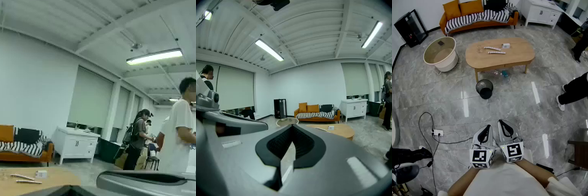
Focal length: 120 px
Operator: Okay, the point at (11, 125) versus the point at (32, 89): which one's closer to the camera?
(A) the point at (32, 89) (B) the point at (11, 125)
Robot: (B)
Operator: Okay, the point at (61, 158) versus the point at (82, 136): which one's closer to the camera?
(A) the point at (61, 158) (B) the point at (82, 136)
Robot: (A)
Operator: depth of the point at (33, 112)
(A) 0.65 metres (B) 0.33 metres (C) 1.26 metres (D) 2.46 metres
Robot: (D)
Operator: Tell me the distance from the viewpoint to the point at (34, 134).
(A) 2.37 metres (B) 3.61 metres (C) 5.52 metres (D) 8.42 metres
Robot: (A)
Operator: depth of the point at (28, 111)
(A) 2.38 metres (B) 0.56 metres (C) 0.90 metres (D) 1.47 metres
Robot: (A)
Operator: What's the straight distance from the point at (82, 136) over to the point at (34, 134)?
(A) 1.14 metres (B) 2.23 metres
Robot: (A)
